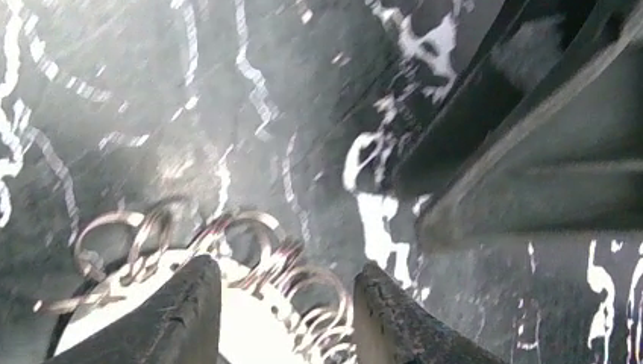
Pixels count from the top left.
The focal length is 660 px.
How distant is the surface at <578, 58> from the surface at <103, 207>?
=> Around 0.131 m.
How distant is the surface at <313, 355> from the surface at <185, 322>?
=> Around 0.138 m.
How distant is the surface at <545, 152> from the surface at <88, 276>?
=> Around 0.132 m.
